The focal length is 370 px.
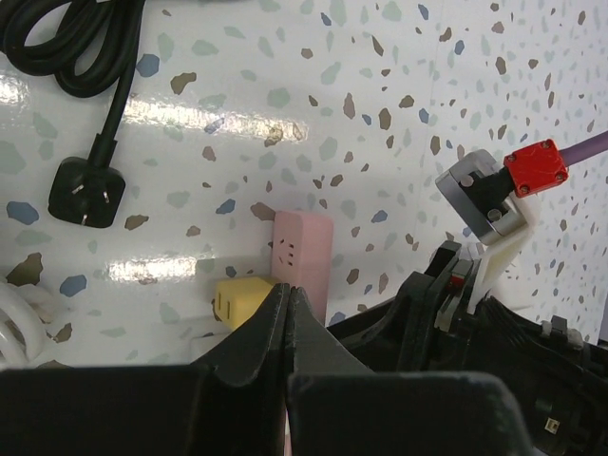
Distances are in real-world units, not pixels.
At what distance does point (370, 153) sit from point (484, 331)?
0.634ft

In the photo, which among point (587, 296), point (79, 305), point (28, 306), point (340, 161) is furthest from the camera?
point (587, 296)

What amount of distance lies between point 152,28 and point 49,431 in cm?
25.5

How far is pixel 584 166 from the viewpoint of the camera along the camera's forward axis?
536 mm

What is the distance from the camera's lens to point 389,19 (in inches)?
12.46

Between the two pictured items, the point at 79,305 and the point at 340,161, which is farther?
the point at 340,161

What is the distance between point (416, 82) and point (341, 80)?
8.6cm

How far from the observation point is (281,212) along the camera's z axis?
0.285 meters

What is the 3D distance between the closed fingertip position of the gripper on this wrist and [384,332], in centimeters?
6.4

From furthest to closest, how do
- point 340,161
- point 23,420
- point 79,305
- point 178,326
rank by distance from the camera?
point 340,161
point 178,326
point 79,305
point 23,420

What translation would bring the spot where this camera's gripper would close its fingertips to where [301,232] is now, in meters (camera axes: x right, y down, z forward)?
(0.002, -0.024, 0.113)

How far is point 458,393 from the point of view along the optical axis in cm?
3.2

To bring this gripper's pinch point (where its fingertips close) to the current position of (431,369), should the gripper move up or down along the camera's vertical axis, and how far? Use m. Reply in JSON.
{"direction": "down", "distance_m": 0.042}

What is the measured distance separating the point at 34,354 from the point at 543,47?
56.4cm

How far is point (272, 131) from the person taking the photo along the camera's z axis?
0.917 ft

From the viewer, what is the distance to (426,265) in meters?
0.393

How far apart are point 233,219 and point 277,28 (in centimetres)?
14.3

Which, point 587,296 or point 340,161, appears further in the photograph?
point 587,296

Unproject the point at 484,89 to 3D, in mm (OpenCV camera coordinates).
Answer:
(187, -152, 394)

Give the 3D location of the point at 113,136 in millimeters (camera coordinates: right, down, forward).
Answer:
(-113, -54, 210)

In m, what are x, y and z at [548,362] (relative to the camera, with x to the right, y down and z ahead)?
(0.109, 0.060, 0.168)

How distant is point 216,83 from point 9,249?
0.528 ft

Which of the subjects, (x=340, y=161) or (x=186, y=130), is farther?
(x=340, y=161)

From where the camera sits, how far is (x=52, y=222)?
218 millimetres

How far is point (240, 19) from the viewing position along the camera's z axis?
25.3cm

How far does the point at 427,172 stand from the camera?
0.370 m

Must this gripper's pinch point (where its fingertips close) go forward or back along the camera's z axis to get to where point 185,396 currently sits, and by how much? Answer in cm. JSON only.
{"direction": "back", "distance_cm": 11.5}
